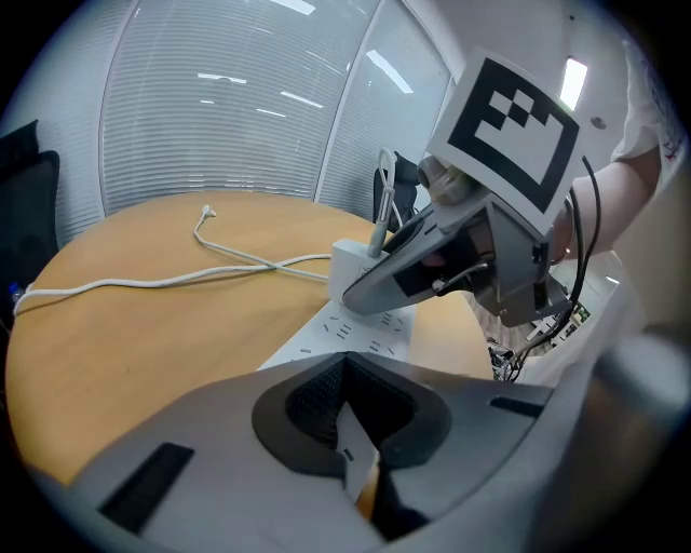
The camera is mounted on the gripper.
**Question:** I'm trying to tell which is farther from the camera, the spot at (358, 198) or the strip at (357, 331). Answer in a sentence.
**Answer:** The spot at (358, 198) is the farther one.

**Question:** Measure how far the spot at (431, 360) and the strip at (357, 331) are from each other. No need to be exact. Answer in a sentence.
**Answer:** That's roughly 89 millimetres.

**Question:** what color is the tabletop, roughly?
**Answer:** light brown, like wood

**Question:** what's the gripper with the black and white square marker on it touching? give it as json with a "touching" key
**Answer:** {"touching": "white plug-in block with a cable"}

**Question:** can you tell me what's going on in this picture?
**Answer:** a fisheye view of a round wooden table in an office, where a gripper with a square marker is at a white block plugged into a white power strip, with a white cable lying nearby and a second gripper in the foreground.

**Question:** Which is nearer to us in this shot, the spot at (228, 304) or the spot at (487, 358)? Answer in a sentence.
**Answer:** The nearer one is the spot at (228, 304).

